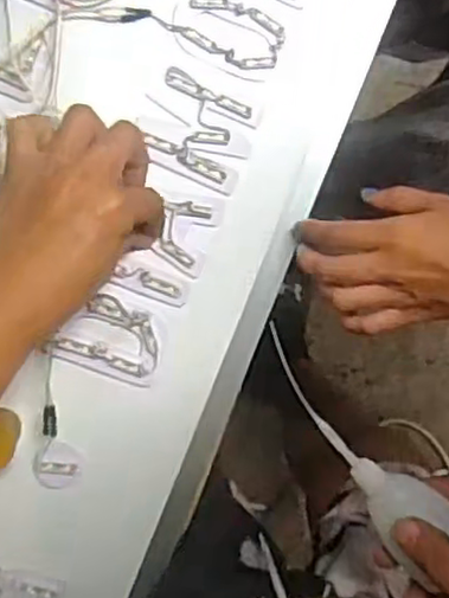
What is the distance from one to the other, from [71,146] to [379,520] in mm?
283

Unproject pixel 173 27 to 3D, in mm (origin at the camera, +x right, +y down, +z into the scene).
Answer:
(-36, -191, 548)

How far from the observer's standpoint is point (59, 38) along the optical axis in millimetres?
537

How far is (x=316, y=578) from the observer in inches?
21.99

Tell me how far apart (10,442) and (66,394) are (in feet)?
0.159

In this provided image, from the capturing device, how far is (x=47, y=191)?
0.463 metres

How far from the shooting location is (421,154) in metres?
0.606

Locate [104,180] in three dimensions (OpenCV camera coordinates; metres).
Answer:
(-0.071, -0.071, 0.468)

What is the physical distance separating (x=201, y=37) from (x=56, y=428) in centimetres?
28.9

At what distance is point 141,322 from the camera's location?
22.02 inches

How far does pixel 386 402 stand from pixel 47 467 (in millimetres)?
969

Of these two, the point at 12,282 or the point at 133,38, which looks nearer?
the point at 12,282

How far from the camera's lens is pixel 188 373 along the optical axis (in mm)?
573

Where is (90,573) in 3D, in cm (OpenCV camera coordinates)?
(-9.3, 19.2, 57.0)

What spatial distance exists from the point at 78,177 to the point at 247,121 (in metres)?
0.146

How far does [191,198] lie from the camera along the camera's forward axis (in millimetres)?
557

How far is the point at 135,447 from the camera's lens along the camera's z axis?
56.7 centimetres

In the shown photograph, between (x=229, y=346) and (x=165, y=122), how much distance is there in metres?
0.166

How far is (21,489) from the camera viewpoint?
55.7 centimetres

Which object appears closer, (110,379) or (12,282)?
(12,282)
